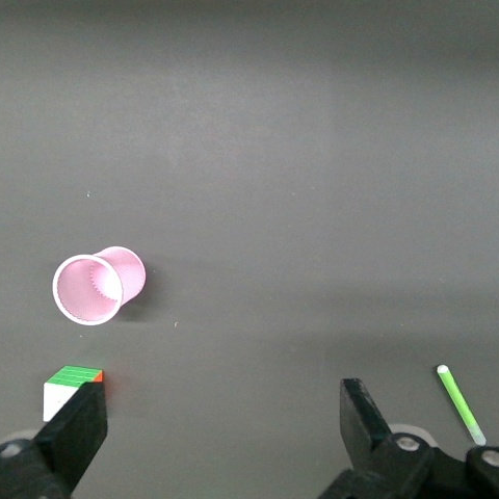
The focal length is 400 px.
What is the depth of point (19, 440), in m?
0.111
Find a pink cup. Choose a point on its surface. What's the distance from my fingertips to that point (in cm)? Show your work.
Where the fingertips would meet: pixel (224, 406), depth ≈ 16.4 cm
Pink cup: pixel (93, 285), depth ≈ 56.8 cm
Forward = object depth − fingertip depth = 56.8 − 16.4 = 40.4 cm
Right of the fingertips ≈ -21.1 cm
Down from the fingertips ≈ -1.8 cm
Total distance = √(forward² + right² + down²) = √(40.4² + (-21.1)² + (-1.8)²) = 45.6 cm
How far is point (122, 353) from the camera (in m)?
0.611
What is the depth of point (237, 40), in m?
0.525
